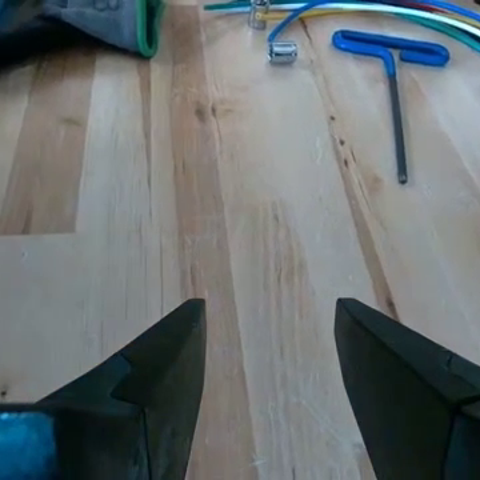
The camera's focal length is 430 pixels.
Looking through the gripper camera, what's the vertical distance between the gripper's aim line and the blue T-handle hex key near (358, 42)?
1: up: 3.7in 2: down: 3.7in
1: up: 3.7in
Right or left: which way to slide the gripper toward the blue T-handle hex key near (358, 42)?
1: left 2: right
2: right
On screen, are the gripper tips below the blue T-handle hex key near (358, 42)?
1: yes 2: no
1: yes
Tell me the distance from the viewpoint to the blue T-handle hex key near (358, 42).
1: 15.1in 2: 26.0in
1: 15.1in
